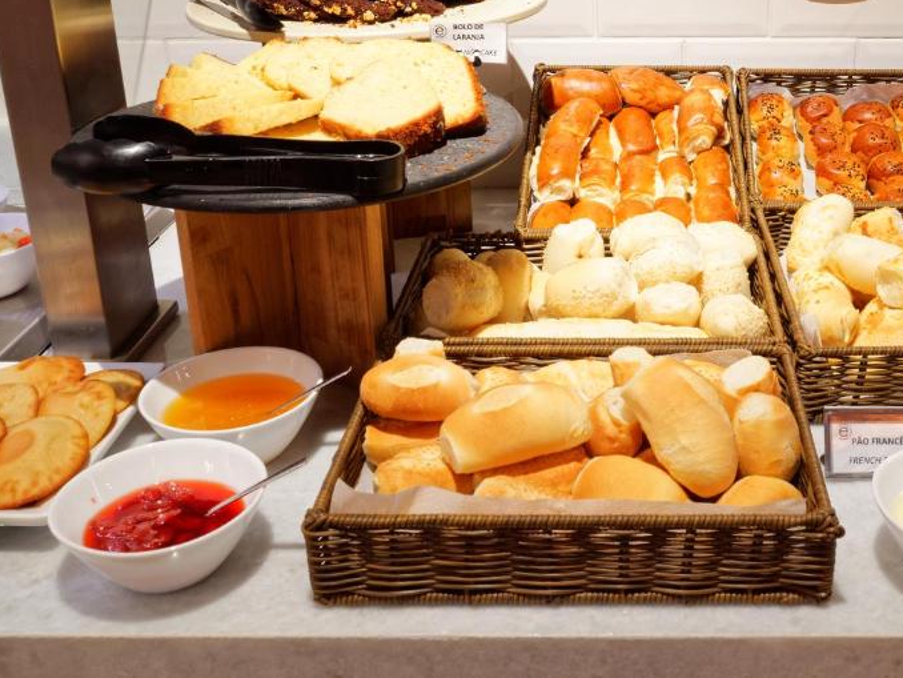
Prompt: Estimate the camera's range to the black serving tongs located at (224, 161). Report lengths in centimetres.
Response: approx. 118.2 centimetres

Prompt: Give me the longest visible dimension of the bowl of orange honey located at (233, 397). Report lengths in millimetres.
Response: approx. 152 millimetres

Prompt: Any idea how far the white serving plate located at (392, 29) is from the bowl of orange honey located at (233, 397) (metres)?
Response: approx. 0.405 metres

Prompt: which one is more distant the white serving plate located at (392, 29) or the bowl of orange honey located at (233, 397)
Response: the white serving plate

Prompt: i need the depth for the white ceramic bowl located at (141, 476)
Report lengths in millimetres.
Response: approx. 1214 millimetres

